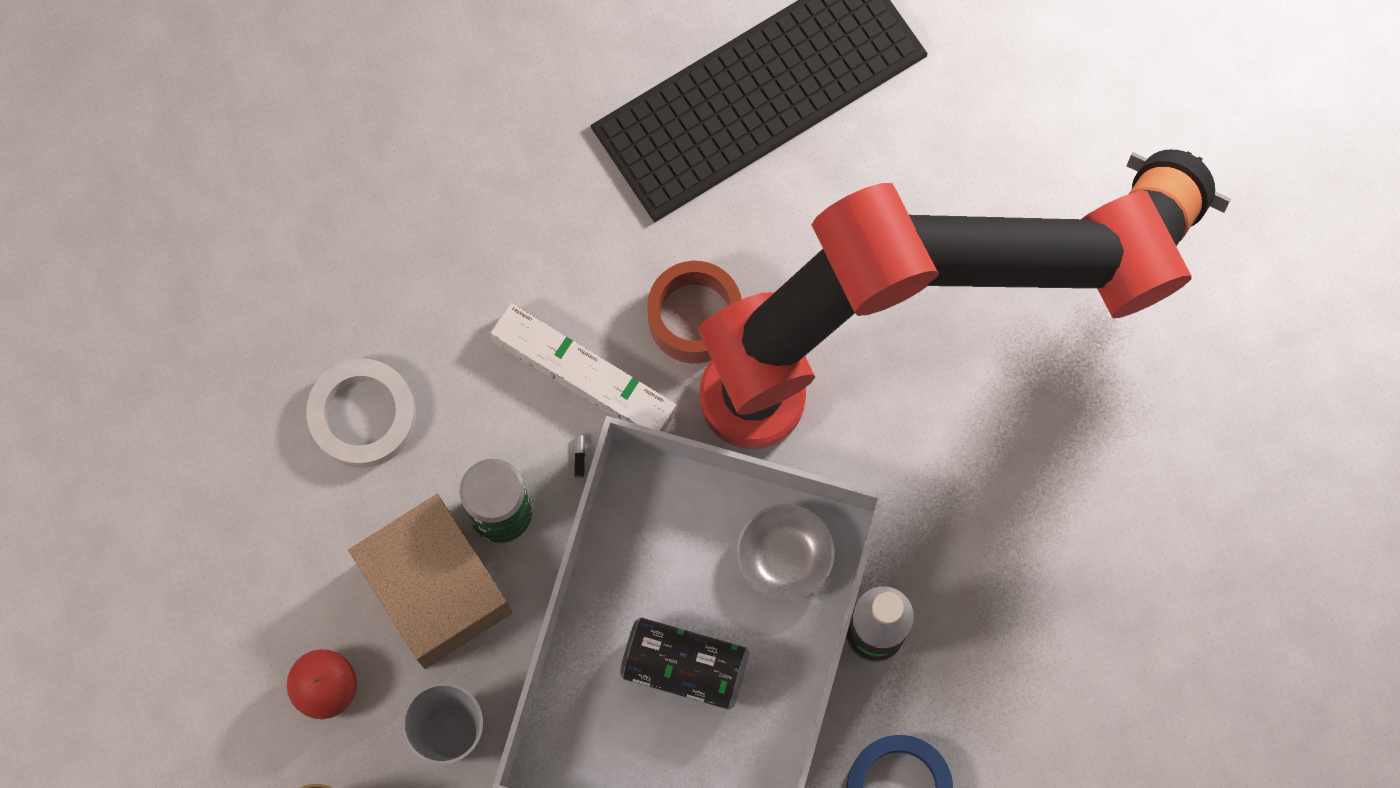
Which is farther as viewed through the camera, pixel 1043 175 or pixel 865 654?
pixel 1043 175

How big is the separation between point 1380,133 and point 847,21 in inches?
23.59

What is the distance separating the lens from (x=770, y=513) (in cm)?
257.6

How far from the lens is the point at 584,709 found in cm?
254.9

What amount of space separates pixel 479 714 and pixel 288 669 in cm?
23.7

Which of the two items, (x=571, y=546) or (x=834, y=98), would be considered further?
(x=834, y=98)

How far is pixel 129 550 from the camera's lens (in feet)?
8.501

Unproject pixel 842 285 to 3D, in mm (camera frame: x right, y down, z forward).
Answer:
(131, -100, 2258)

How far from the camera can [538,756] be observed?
8.324 ft

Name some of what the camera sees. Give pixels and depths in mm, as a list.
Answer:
- cup [442,723]: 2544 mm
- battery [579,456]: 2605 mm

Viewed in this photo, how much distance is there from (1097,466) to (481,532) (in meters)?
0.657

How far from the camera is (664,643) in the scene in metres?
2.500

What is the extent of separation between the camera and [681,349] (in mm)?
2594

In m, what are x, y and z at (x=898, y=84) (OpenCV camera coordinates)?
(0.220, -0.342, 2.716)

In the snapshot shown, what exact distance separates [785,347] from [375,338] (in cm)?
51.3

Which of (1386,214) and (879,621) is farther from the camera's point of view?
(1386,214)

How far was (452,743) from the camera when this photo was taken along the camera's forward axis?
8.331 feet

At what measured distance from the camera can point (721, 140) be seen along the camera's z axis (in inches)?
105.60
